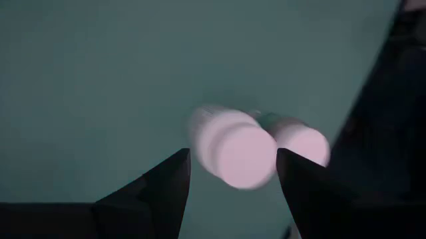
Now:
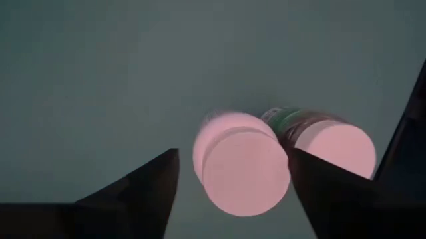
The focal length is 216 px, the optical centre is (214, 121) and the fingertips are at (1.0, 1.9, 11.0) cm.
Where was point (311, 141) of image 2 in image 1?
[288, 141]
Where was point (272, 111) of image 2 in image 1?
[255, 113]
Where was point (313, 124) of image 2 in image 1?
[286, 127]
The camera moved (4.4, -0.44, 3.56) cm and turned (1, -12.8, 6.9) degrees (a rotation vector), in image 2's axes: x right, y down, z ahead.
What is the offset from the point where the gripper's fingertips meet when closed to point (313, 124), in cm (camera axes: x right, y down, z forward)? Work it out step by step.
Match in image 1: (286, 127)
Lens distortion: small
With the camera's turn undone = (286, 127) rotated by (-1, 12.8, -6.9) degrees = (345, 119)
Parallax in x = 345 - 313 = 32 px
Pixels from centre = 345 - 214 = 131 px
Depth = (focal length × move right - pixels from centre × move ahead) / parallax = (216 × 4.4 - 131 × 3.56) / 32 = (950.4 - 466.36) / 32 = 484.04 / 32 = 15.1 cm
Right of the camera = (x - centre x) × depth / focal length = (313 - 214) × 15.1 / 216 = 6.9 cm
Down from the camera = (y - centre y) × depth / focal length = (124 - 121) × 15.1 / 216 = 0.2 cm
Offset = (right, down, depth) - fingertips = (6.9, 0.2, 15.1) - (1.0, 1.9, 11.0) = (5.9, -1.7, 4.1) cm
Is that point where the fingertips would close? no
